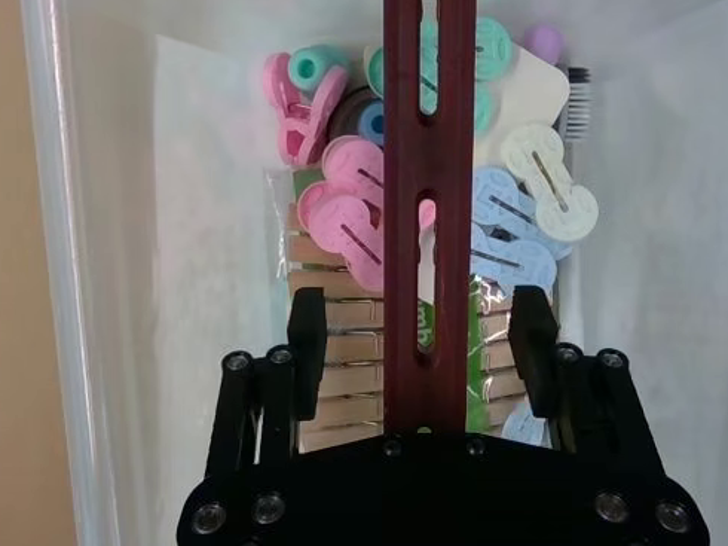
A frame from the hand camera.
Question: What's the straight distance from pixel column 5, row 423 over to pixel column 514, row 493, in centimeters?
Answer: approximately 37.7 centimeters

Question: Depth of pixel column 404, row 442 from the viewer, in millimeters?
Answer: approximately 124 millimeters

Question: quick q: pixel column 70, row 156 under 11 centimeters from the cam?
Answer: no

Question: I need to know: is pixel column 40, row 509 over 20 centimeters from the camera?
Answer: yes

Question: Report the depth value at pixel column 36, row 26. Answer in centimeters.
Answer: approximately 15.5 centimeters

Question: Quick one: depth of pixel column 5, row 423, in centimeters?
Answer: approximately 38.1 centimeters

